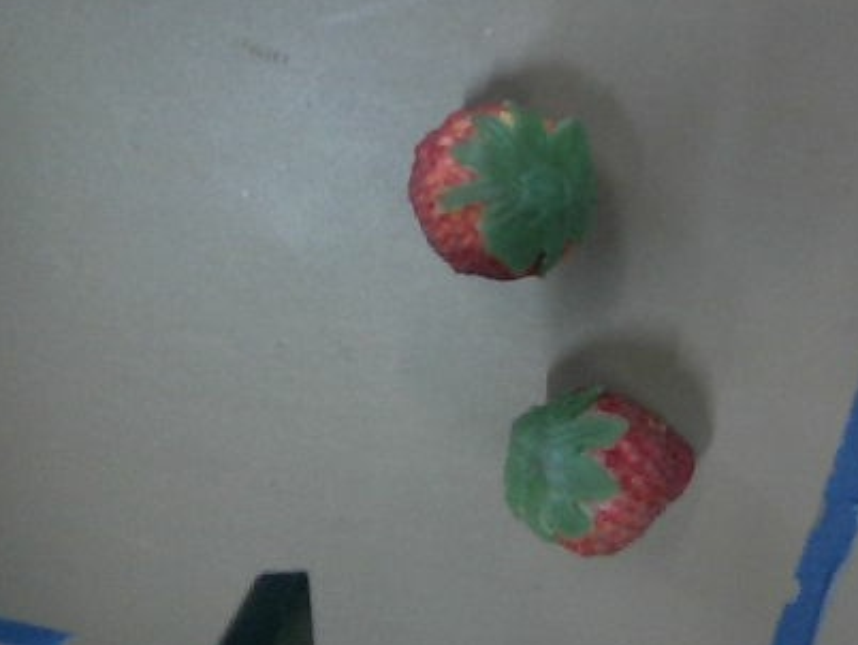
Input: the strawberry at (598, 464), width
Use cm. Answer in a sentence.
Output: A grasp on the strawberry at (598, 464) requires a jaw opening of about 3.0 cm.
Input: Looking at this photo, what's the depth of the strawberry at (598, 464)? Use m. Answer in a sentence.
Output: The range from the camera to the strawberry at (598, 464) is 0.179 m.
